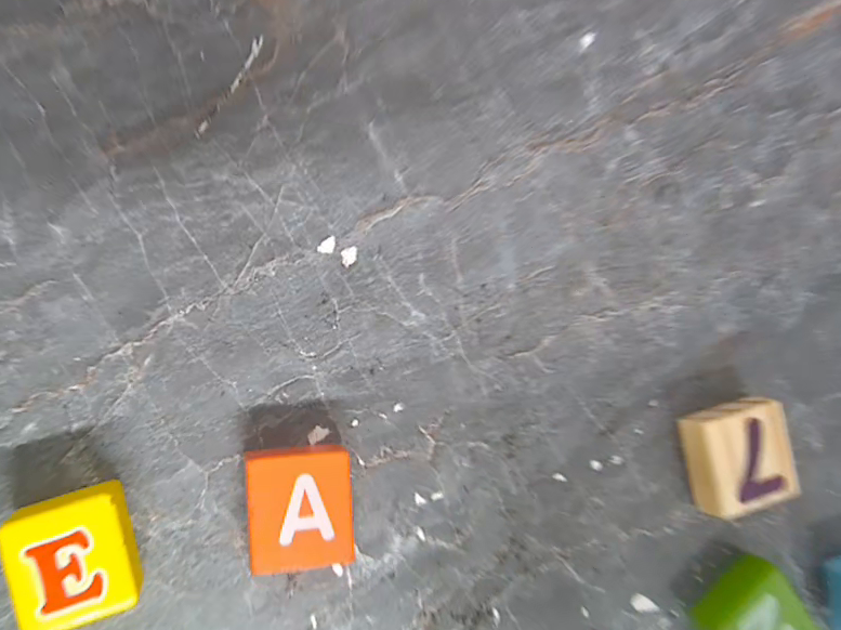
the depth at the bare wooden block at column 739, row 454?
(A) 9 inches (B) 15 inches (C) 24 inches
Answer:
(A) 9 inches
